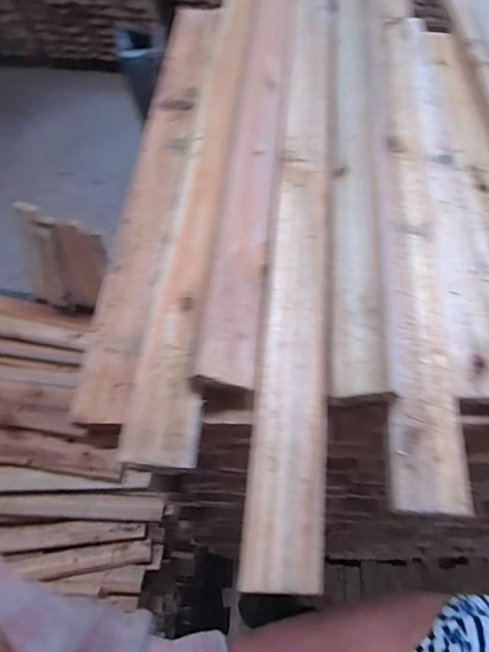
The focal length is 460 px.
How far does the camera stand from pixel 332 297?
325mm

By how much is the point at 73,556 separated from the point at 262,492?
874 millimetres

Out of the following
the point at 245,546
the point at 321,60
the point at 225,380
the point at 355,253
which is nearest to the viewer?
the point at 245,546

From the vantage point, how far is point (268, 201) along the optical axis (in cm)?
37.5

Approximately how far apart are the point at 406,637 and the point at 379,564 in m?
1.136

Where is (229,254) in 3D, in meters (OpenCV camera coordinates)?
(-0.010, -0.053, 0.333)

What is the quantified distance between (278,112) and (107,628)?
42.1 centimetres

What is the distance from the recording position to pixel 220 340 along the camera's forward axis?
303 millimetres

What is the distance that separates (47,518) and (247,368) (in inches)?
35.22

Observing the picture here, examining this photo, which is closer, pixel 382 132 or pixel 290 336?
pixel 290 336

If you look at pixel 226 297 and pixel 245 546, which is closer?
pixel 245 546

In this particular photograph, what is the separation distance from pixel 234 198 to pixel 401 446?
21.9 cm

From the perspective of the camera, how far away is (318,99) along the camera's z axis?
43.5 centimetres

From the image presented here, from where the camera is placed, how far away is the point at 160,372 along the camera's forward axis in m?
0.306

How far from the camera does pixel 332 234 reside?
352mm

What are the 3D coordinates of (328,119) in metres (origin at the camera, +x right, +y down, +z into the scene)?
(0.080, -0.197, 0.418)

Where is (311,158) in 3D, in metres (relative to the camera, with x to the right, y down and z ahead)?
(0.060, -0.149, 0.394)

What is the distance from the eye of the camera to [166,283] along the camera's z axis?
343 mm

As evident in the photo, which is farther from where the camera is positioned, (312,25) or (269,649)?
(312,25)

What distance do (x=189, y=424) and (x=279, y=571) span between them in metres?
0.097

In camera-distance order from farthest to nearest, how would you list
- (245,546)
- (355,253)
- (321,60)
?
1. (321,60)
2. (355,253)
3. (245,546)

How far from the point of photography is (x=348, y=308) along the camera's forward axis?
12.38 inches

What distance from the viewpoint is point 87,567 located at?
3.176 ft
